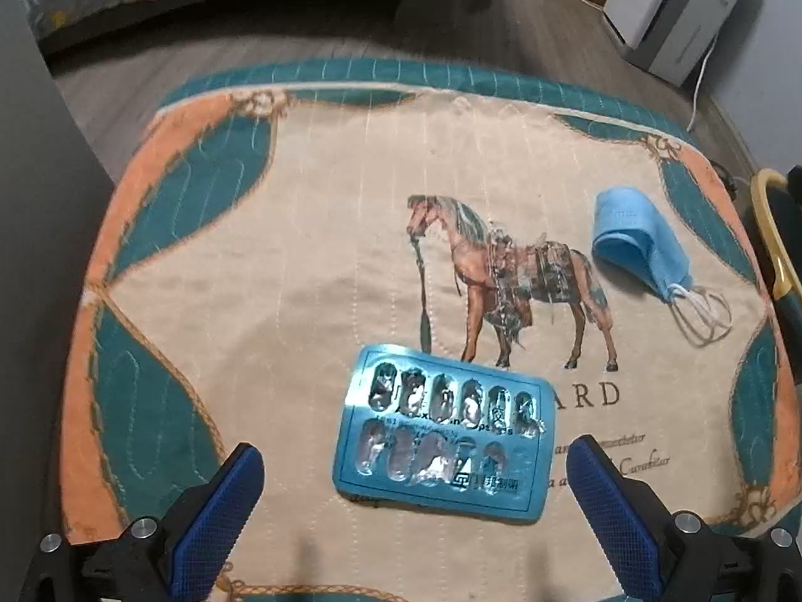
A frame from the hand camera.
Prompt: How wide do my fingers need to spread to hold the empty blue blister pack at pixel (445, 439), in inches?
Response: 2.7 inches

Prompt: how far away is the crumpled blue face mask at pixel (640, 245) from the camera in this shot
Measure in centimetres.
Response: 19.4 centimetres

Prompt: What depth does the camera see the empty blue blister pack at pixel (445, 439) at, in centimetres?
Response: 16.2 centimetres

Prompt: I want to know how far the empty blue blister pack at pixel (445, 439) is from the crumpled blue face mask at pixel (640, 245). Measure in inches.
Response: 6.1 inches

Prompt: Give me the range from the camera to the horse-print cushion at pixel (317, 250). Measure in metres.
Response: 0.197 metres

